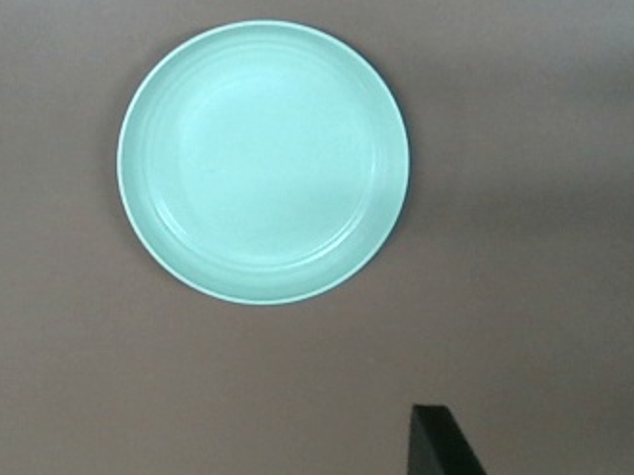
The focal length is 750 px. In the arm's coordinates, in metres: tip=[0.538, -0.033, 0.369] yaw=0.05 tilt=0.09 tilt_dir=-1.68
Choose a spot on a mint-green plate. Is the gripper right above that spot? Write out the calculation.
Mint-green plate: at (261, 138)
Going straight down, the gripper lands at: (232, 159)
Offset right in the image: about 0.020 m
Offset up in the image: about 0.015 m
Image right, in the arm's axes = (cos(yaw), sin(yaw)) = (cos(0.05), sin(0.05)) = (0.999, 0.050)
Image up, in the arm's axes = (-sin(yaw), cos(yaw)) = (-0.050, 0.999)
Move = offset right * image right + offset up * image up = 0.020 * (0.999, 0.050) + 0.015 * (-0.050, 0.999) = (0.019, 0.016) m
Target = tip + move = (0.538, -0.033) + (0.019, 0.016) = (0.557, -0.017) m
Length of the move = sqrt(0.019^2 + 0.016^2) = 0.025 m
Lined up (within 0.02 m)? 0.025 >= 0.02, so no
